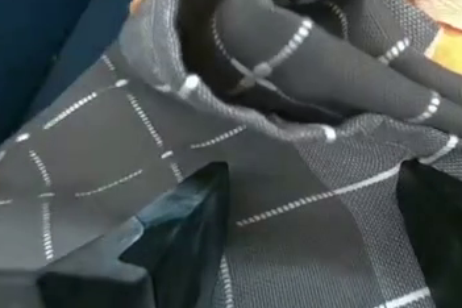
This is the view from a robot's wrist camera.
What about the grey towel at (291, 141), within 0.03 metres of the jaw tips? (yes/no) Yes
